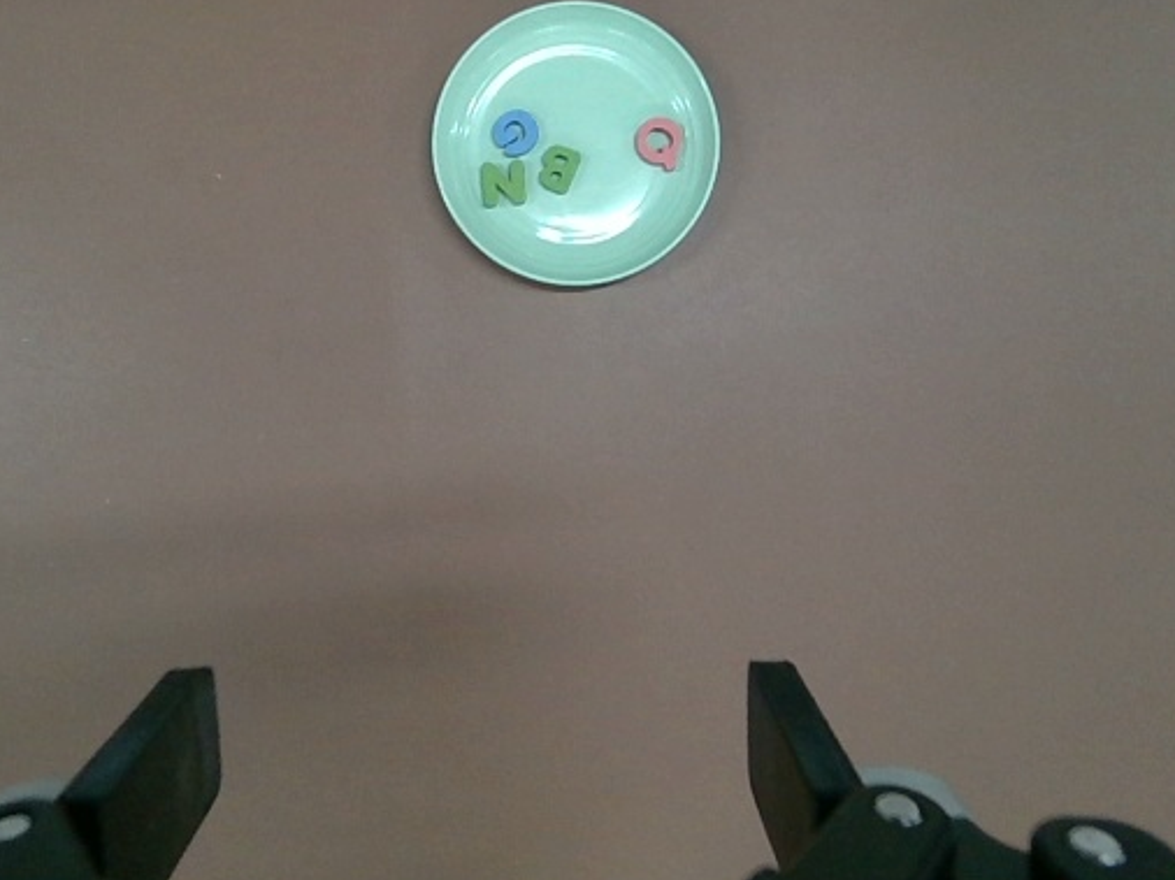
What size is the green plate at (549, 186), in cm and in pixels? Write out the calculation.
Real span: about 19.6 cm
Edge pixels: (433, 143), (718, 143)
Span in pixels = 718 - 433 = 285 px
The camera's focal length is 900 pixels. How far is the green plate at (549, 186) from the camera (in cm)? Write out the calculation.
Depth = focal length * real span / span in pixels = 900 * 19.6 / 285 = 61.9 cm
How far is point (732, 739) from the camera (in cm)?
62.6
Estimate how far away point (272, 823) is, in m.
0.63
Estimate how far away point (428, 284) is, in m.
0.64
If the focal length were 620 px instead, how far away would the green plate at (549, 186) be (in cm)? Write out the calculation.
Depth = focal length * real span / span in pixels = 620 * 19.6 / 285 = 42.6 cm
